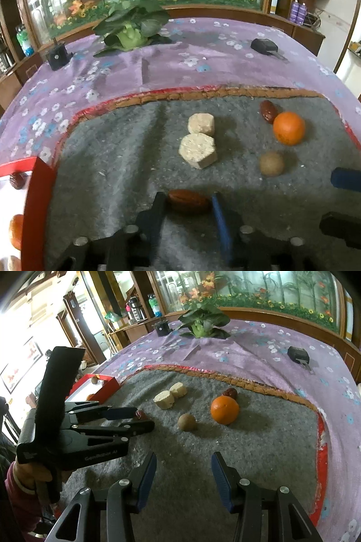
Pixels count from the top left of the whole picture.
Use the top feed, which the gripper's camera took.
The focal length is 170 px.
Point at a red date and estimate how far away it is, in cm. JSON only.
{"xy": [188, 201], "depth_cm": 11.3}
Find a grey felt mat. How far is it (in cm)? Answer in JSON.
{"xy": [107, 170], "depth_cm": 13.8}
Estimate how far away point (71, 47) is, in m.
0.368
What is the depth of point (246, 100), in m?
0.184
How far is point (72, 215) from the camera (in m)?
0.115
